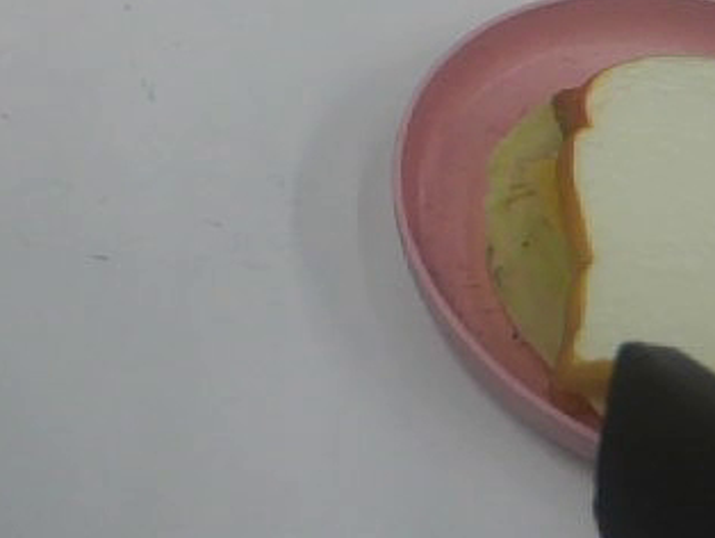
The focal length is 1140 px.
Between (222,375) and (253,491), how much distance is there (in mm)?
42

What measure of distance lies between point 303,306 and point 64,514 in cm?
10.7

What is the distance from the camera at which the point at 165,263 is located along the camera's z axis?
415 millimetres

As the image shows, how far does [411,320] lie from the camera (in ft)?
1.341

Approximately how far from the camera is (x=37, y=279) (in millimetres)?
408

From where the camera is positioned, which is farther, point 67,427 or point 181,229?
point 181,229

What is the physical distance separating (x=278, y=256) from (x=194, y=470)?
87 millimetres

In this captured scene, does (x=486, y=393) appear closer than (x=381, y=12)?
Yes

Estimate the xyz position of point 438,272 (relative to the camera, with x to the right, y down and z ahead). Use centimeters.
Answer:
(2.9, 0.1, 41.1)

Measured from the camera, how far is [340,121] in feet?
1.502

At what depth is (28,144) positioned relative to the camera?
0.442m

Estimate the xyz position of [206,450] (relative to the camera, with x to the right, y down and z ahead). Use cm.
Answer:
(-4.9, 5.8, 37.6)

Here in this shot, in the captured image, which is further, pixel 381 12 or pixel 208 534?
pixel 381 12

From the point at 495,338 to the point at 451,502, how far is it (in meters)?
0.058

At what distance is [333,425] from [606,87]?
0.499 feet

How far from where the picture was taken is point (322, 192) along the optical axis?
0.437m

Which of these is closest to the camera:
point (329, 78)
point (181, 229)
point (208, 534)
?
point (208, 534)

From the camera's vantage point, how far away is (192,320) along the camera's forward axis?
1.321ft

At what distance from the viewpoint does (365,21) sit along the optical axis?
1.609 feet

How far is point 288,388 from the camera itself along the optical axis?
1.280 feet

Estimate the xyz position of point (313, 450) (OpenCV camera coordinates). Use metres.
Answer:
(-0.015, 0.058, 0.378)

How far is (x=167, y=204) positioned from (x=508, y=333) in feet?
0.445

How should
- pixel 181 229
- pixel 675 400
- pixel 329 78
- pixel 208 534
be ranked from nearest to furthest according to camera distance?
1. pixel 675 400
2. pixel 208 534
3. pixel 181 229
4. pixel 329 78
